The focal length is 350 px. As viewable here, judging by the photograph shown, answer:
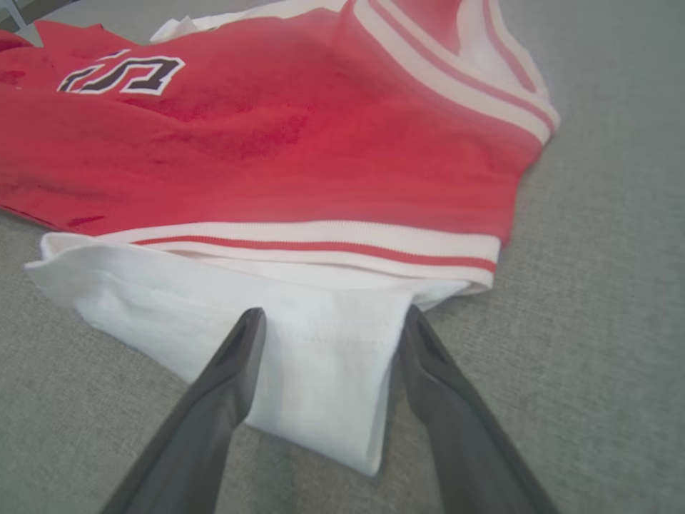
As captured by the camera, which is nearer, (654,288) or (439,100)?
(654,288)

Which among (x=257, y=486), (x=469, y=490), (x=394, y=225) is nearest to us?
(x=469, y=490)

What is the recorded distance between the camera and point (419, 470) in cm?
8.7

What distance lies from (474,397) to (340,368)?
0.04 metres

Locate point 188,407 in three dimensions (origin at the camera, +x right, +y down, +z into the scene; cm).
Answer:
(-3.1, 3.0, 6.7)

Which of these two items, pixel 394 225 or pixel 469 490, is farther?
pixel 394 225

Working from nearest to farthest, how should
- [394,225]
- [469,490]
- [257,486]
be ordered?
1. [469,490]
2. [257,486]
3. [394,225]

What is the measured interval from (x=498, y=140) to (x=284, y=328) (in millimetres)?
100

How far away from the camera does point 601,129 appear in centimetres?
14.1

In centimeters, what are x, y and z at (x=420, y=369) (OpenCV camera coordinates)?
(1.8, 2.6, 8.1)

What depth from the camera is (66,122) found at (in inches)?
5.79

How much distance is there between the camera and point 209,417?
0.217 feet

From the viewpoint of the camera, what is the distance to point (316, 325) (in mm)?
104

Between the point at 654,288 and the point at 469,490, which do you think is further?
the point at 654,288

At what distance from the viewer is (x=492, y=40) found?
0.16m

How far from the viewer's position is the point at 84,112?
14.5 centimetres

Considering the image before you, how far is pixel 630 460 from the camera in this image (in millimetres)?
80

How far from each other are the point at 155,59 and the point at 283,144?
0.231 feet

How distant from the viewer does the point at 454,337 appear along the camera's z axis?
10.2 cm

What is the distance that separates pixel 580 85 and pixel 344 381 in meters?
0.16

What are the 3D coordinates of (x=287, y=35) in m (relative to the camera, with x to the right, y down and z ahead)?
(-0.022, -0.087, 0.144)

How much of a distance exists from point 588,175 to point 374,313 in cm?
9.3

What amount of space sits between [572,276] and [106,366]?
0.16 metres
